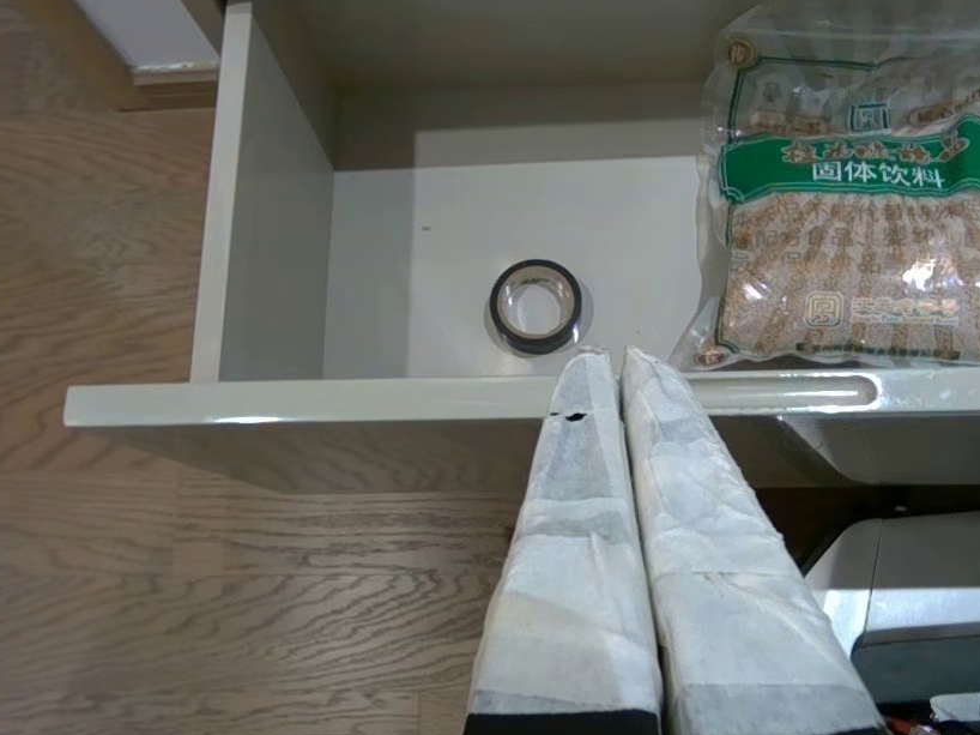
Can the hand, opened 13 centimeters, get around the small black tape roll? (yes/no)
yes
